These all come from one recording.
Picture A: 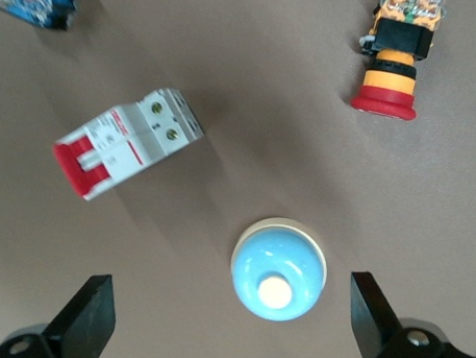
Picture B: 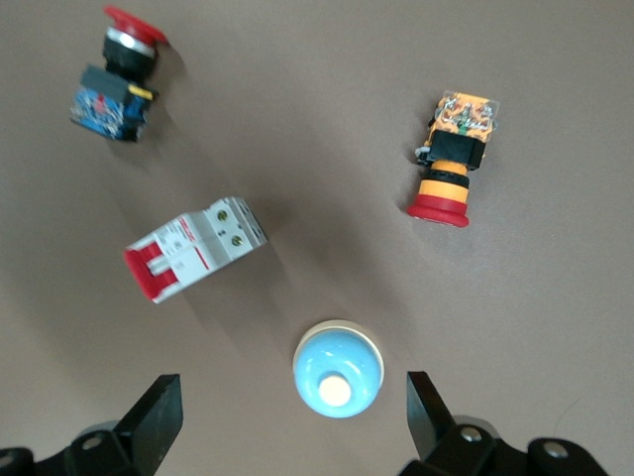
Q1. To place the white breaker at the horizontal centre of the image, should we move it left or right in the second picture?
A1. right

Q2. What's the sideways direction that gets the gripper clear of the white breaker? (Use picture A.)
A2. right

